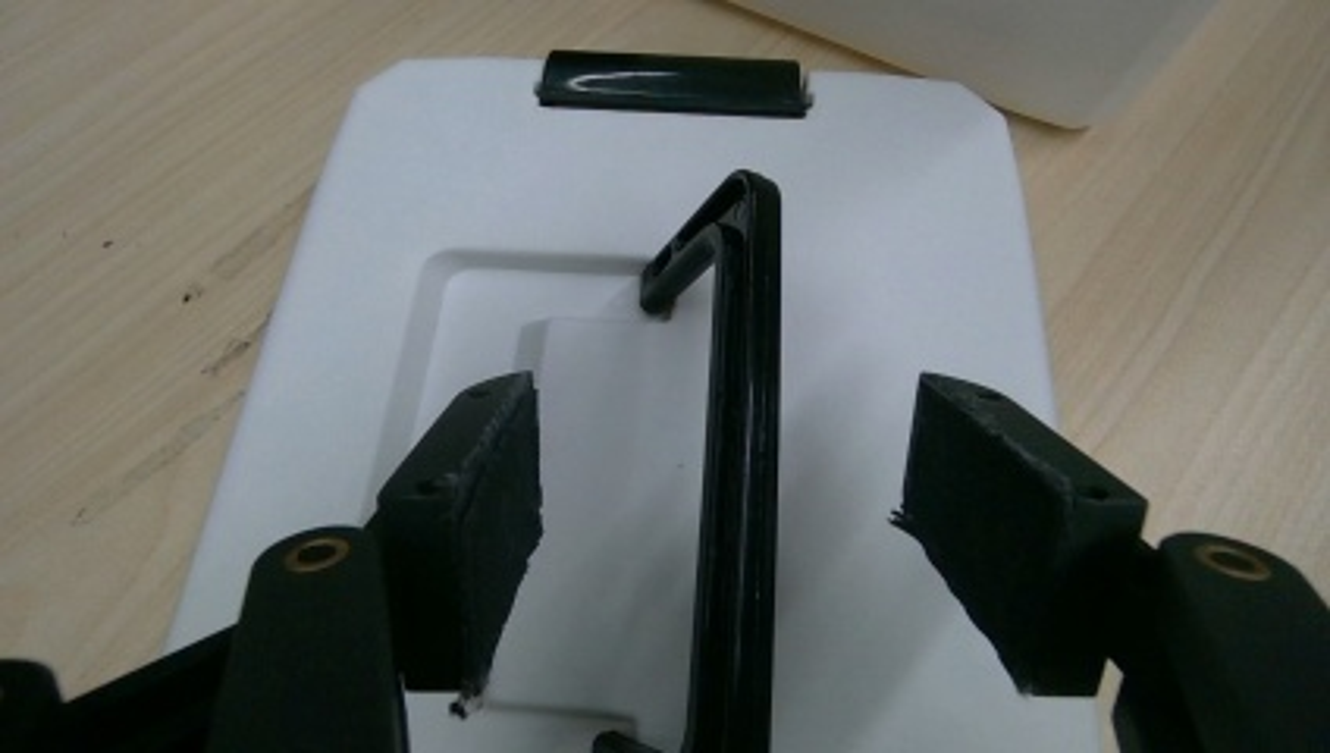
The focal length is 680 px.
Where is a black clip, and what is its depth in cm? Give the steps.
Location: (675, 80)
Edge pixels: (541, 78), (808, 90)
Apparent size = √((808 − 541)² + (90 − 78)²) = 267 px
Actual size ≈ 6.9 cm
Depth = focal length × actual size ÷ apparent size = 680 × 6.9 ÷ 267 = 17.6 cm
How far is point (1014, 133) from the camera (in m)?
0.203
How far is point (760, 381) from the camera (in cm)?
10.1
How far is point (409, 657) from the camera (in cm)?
7.2
